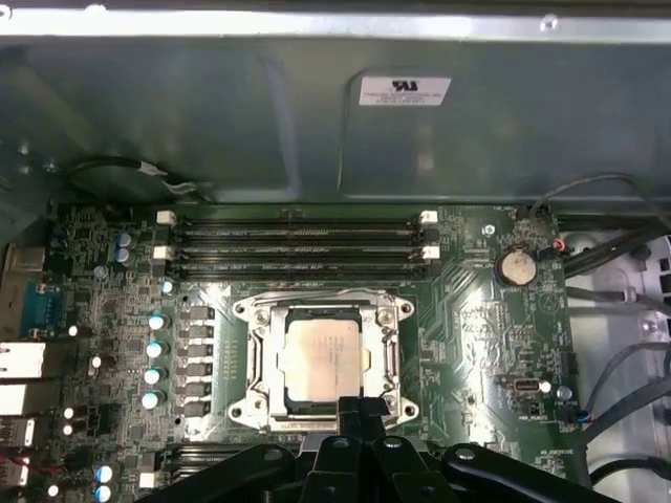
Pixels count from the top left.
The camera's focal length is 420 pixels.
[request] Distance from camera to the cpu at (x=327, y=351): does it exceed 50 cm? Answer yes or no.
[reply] No.
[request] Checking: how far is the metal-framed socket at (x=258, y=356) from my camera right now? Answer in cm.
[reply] 23.0
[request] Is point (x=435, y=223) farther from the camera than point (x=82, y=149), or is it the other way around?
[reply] point (x=435, y=223)
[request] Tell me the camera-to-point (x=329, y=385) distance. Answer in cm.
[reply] 22.5
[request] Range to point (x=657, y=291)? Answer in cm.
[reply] 25.7
